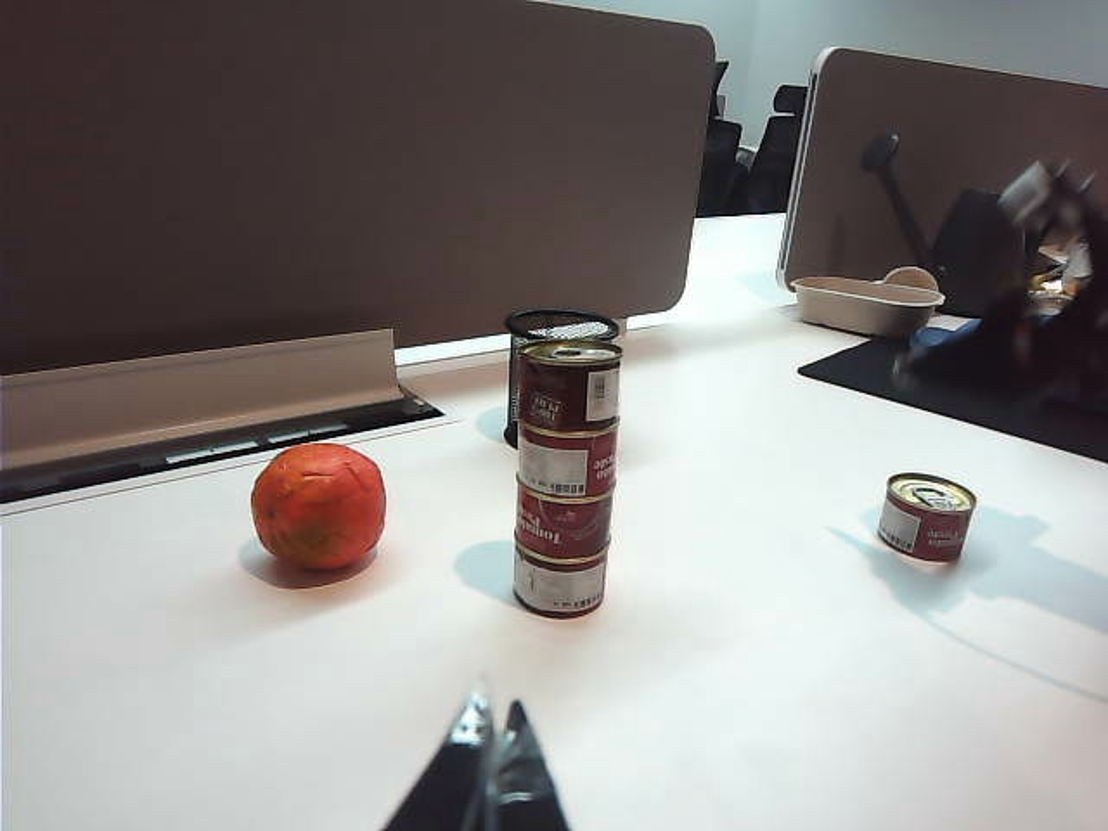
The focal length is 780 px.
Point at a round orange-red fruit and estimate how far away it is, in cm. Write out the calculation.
Pixel: (317, 501)
Endpoints: (318, 444), (318, 568)
Size in pixels = 568 - 444 = 124 px
Physical size ≈ 6.9 cm
Distance from the camera = focal length × physical size / size in pixels = 780 × 6.9 / 124 = 43.4 cm
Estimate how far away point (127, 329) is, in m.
0.626
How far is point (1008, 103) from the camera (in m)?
1.171
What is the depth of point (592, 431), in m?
0.392
